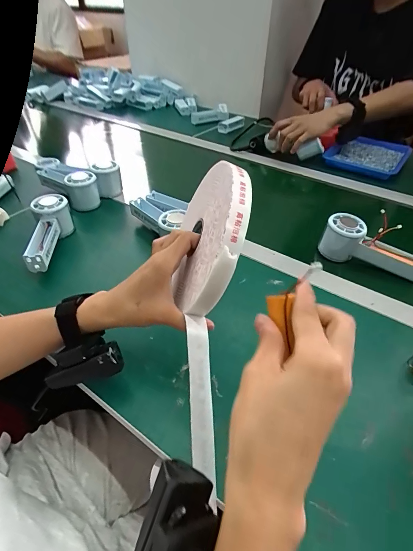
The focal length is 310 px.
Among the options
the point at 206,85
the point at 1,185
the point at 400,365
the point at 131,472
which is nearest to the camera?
the point at 400,365

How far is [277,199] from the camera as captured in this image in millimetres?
940

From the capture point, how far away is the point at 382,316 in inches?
16.30

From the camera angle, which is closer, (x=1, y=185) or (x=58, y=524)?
(x=58, y=524)

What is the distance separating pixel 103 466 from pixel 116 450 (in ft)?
0.079

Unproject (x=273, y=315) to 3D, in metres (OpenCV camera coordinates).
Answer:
(0.047, 0.028, 0.220)

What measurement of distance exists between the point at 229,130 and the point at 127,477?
911 mm

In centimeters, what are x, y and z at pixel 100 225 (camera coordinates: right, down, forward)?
(-19.8, -9.3, 58.3)

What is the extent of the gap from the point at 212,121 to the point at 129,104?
36.3 cm

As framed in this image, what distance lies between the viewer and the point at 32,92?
3.754 feet

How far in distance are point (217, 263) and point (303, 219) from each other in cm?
80.2

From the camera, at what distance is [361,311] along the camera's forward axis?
421mm

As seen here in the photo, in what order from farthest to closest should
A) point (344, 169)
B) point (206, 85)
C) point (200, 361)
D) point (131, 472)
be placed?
point (206, 85)
point (344, 169)
point (131, 472)
point (200, 361)

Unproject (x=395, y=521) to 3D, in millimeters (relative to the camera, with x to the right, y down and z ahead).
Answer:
(155, 201, 256)

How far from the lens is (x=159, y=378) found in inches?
13.78

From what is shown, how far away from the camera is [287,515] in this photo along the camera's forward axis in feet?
0.499

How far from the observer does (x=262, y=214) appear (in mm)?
1062

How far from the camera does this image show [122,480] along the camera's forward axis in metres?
0.415

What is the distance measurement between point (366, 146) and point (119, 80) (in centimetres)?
89.5

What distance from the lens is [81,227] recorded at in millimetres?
575

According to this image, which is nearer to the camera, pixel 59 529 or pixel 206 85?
pixel 59 529

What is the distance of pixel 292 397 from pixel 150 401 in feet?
0.686

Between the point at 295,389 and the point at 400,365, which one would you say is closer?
the point at 295,389
